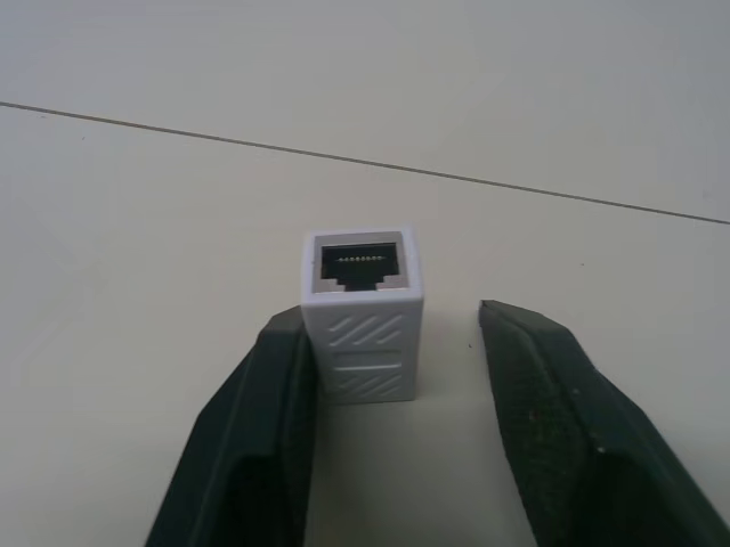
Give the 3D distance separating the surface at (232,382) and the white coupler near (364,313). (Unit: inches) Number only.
0.9
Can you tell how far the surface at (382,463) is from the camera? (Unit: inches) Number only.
3.4
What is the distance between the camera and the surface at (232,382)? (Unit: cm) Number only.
7.1
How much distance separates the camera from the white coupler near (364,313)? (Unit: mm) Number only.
77
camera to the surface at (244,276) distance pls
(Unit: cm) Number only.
11.0
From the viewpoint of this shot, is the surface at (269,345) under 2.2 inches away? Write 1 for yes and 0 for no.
0
